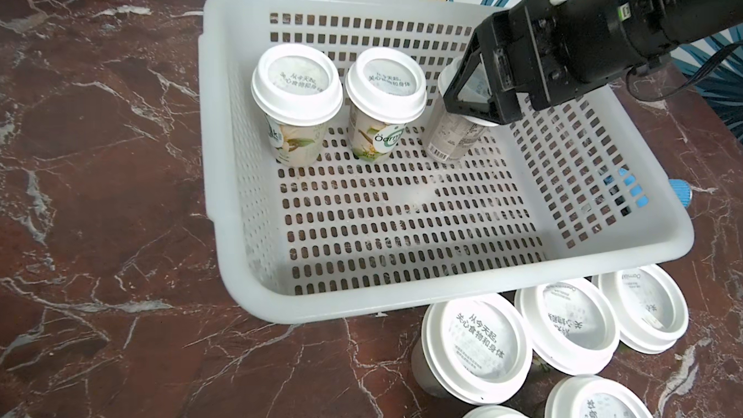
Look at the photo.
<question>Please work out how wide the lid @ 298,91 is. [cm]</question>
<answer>7.0 centimetres</answer>
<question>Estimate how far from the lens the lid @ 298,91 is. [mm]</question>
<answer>302 millimetres</answer>
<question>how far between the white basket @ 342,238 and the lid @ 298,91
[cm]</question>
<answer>12.0 centimetres</answer>
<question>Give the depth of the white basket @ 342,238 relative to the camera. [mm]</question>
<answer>328 millimetres</answer>
